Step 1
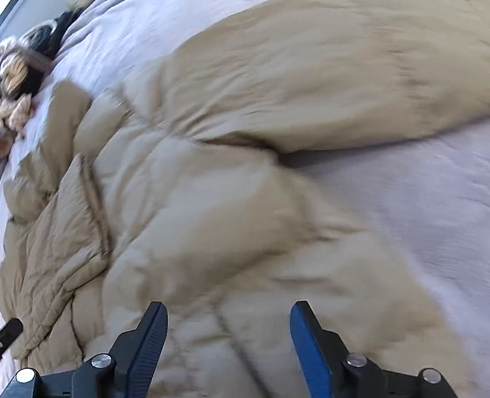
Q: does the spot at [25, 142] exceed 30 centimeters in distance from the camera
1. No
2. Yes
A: 2.
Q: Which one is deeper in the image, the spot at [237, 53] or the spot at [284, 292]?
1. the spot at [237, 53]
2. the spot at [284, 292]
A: 1.
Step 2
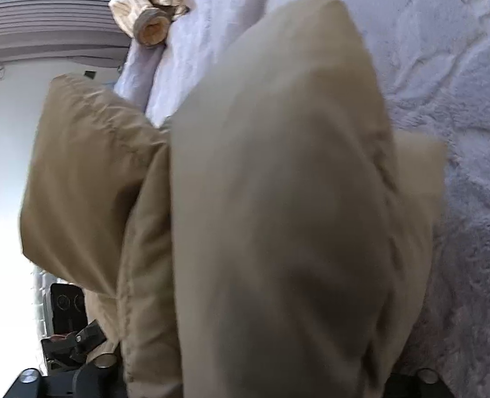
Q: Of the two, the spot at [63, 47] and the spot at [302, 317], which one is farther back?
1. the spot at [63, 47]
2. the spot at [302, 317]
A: 1.
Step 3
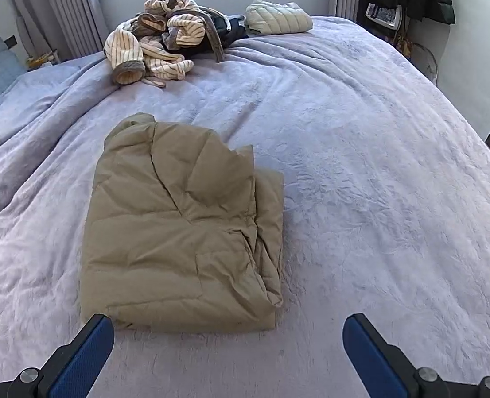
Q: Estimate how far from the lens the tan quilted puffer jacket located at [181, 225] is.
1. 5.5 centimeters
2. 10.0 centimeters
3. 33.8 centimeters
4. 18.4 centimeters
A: 3.
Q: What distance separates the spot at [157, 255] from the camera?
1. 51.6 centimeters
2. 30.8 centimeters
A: 2.
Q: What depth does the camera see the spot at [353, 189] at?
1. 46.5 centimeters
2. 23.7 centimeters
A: 1.
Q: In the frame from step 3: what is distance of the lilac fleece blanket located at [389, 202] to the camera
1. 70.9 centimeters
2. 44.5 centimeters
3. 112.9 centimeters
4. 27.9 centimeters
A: 2.
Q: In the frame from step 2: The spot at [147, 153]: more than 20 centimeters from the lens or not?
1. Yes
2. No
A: 2.
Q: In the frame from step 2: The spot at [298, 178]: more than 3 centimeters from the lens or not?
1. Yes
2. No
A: 1.
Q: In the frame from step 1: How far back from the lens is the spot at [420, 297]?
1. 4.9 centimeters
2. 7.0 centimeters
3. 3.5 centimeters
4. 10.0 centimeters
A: 4.
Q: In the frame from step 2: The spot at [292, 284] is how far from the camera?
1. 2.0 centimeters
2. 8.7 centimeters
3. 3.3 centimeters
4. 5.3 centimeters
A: 4.
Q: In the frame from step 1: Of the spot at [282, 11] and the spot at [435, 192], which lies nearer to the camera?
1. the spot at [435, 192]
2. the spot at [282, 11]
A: 1.
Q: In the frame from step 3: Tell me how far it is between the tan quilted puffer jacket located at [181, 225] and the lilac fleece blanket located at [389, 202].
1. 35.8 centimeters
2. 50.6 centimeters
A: 1.
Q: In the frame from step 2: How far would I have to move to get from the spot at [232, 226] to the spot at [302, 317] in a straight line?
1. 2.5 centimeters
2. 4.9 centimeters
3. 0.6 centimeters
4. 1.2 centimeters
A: 1.
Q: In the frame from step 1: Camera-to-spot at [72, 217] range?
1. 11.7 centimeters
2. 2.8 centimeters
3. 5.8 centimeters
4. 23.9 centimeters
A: 4.
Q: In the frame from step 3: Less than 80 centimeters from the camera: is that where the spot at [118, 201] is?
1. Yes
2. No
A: 1.
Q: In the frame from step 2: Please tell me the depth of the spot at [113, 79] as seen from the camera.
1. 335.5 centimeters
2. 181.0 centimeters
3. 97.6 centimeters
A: 2.
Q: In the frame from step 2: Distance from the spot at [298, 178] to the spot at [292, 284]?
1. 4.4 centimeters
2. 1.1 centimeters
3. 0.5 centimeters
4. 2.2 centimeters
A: 4.
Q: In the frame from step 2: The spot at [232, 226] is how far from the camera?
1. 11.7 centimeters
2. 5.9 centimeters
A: 2.
